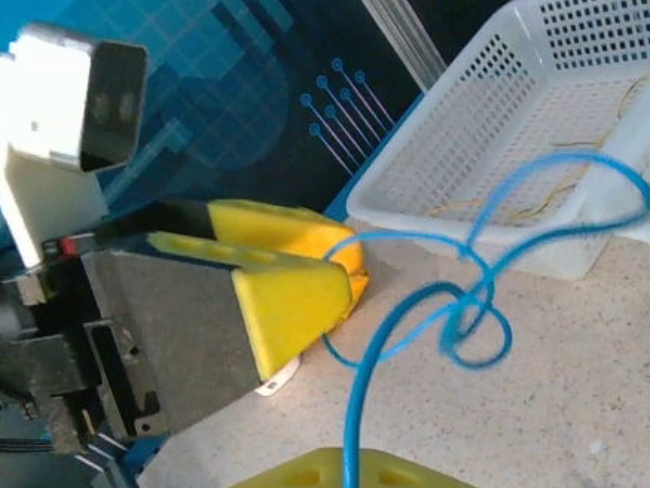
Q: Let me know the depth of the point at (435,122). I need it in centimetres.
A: The point at (435,122) sits about 64.2 cm away.
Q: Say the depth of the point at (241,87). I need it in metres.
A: Depth: 0.776 m.
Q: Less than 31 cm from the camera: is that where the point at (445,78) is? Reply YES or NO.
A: NO
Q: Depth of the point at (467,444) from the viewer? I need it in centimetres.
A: That's 44.7 cm.
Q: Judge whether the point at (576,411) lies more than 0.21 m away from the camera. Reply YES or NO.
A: YES
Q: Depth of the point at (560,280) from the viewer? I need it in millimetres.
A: The depth is 497 mm.
